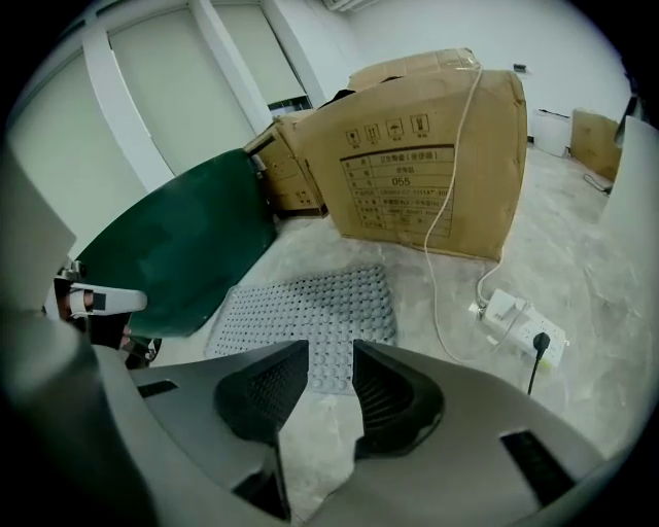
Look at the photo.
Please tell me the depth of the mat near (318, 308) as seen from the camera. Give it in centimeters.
44.7
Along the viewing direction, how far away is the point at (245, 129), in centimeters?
100.8
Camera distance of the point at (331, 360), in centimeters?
33.1
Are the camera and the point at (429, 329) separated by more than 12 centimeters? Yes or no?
Yes
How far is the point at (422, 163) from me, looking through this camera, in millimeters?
271
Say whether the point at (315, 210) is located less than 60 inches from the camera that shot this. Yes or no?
Yes
